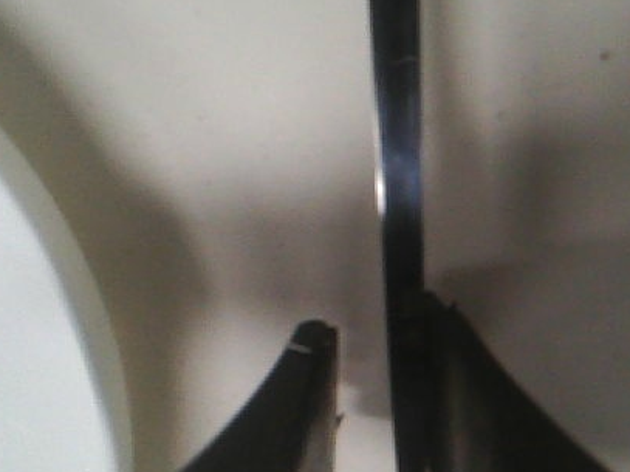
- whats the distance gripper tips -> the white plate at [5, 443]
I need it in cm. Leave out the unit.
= 8.8
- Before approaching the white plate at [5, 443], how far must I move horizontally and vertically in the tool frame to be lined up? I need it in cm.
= left 7.6 and down 3.5
